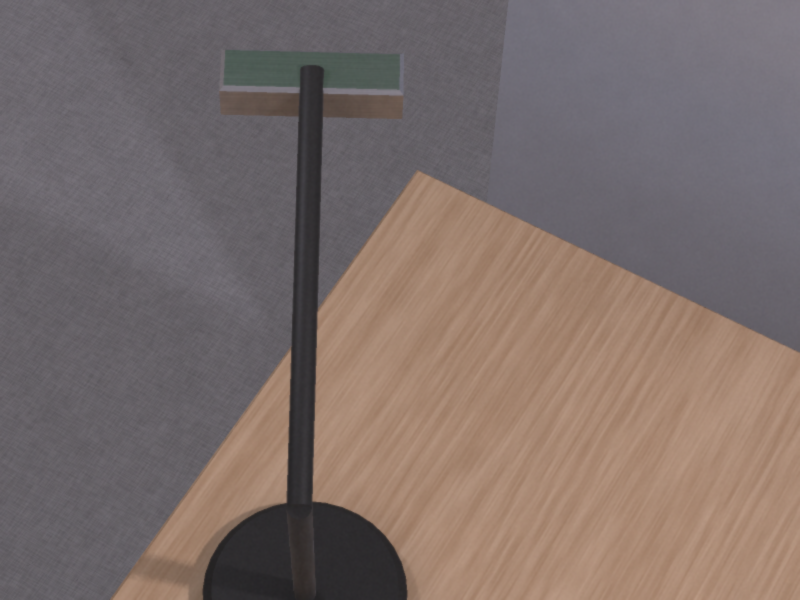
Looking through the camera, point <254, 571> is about 1.25 m away.
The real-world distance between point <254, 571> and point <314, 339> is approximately 0.23 m.
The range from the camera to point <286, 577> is 1.24 m.
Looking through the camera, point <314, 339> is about 1.06 m away.
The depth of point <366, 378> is 1.34 m.
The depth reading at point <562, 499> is 1.30 m.
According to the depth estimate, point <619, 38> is 1.45 m from the camera.
